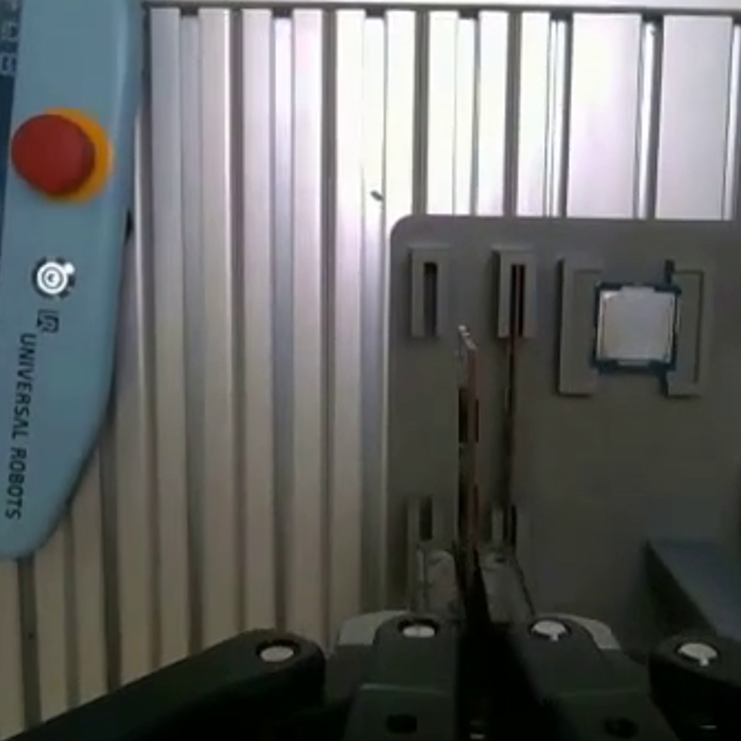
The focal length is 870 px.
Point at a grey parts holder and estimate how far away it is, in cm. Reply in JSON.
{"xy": [631, 457], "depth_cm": 38.8}
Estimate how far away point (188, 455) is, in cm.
39.6
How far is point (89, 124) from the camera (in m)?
0.344
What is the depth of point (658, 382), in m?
0.383
